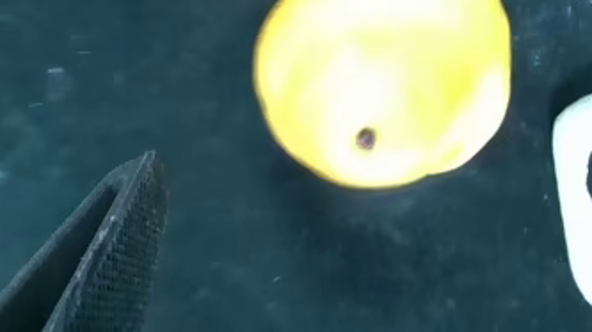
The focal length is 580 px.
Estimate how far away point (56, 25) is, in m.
0.179
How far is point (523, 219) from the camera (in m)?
0.218
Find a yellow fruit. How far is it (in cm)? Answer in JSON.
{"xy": [383, 48], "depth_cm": 12.3}
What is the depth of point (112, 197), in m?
0.103
